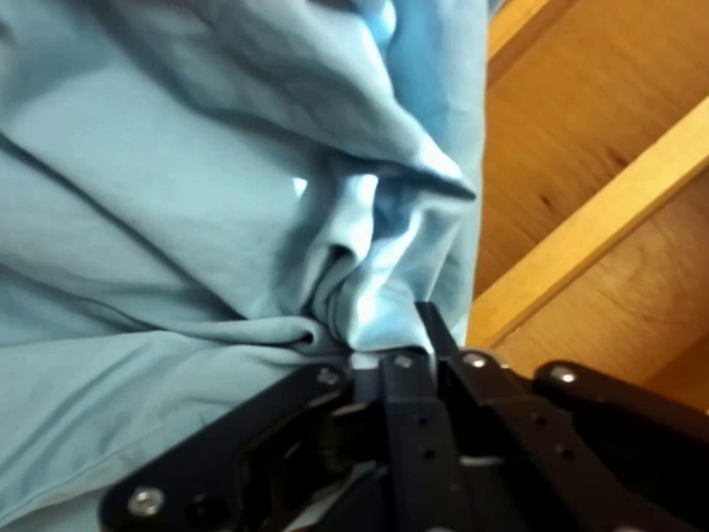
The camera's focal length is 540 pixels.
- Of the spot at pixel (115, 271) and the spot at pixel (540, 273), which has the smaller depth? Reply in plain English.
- The spot at pixel (115, 271) is closest.
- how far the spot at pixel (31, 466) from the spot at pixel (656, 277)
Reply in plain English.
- Close to 35.7 centimeters.
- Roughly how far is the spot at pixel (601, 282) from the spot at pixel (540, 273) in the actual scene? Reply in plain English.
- Around 14.8 centimeters.
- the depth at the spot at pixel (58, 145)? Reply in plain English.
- 15.1 centimeters from the camera.
